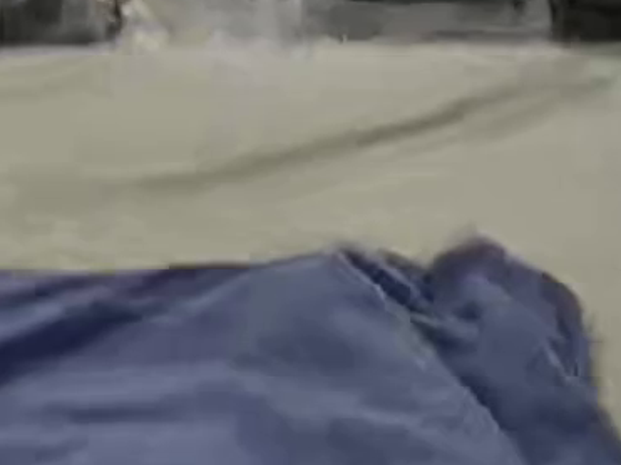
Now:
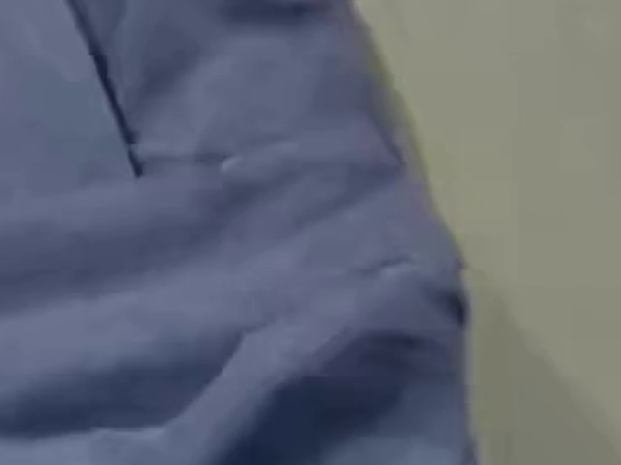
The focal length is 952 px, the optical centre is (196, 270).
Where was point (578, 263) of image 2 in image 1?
out of view
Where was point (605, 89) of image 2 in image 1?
out of view
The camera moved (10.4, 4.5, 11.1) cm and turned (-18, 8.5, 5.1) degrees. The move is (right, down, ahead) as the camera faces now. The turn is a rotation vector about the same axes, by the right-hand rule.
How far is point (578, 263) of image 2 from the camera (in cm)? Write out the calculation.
In image 1: out of view, so can't triangulate
Estimated depth ≈ 22.0 cm
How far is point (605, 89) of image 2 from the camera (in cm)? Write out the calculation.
In image 1: out of view, so can't triangulate
Estimated depth ≈ 27.1 cm
